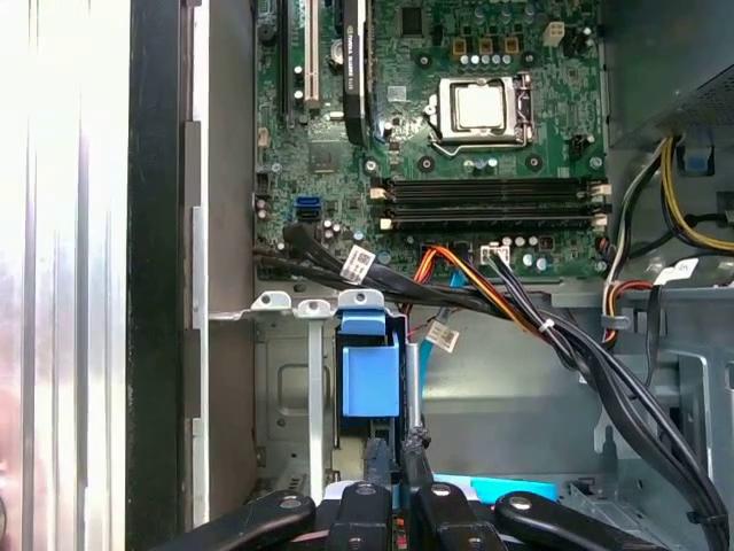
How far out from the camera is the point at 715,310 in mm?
214

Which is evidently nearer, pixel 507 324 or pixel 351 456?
pixel 351 456

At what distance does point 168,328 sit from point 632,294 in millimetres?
261

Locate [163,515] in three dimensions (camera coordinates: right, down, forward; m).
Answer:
(-0.069, 0.080, 0.152)

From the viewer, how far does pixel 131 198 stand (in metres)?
0.157

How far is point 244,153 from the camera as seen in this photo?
0.290m

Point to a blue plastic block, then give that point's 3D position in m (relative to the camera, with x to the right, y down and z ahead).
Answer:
(373, 379), at (0.002, 0.037, 0.171)

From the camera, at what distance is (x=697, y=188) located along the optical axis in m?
0.323

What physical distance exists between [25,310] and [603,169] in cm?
43.0

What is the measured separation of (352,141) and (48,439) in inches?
12.00

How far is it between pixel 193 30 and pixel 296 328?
0.201m

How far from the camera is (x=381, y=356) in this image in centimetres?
17.2

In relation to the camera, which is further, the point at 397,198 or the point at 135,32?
the point at 397,198

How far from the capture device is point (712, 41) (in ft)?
0.735

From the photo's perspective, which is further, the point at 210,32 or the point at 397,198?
the point at 397,198

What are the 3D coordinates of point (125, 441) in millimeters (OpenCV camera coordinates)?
(-83, 55, 154)

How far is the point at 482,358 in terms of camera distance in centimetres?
32.6

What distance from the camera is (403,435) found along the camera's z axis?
176 millimetres
